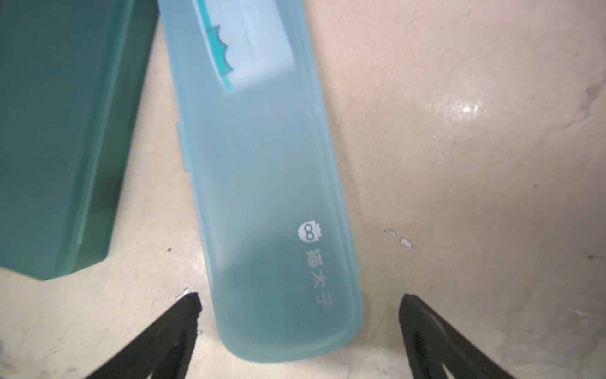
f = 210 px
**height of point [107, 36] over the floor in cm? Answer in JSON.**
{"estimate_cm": 2.5}

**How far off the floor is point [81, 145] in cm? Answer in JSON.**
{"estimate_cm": 2.5}

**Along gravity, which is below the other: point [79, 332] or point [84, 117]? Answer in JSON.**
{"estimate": "point [79, 332]"}

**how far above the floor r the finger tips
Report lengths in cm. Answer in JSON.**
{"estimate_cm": 2.5}

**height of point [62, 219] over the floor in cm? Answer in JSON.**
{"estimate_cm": 2.4}

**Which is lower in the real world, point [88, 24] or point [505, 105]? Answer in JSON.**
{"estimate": "point [505, 105]"}

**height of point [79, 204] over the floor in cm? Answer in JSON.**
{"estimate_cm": 2.4}

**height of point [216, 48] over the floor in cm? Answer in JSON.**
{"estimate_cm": 1.7}

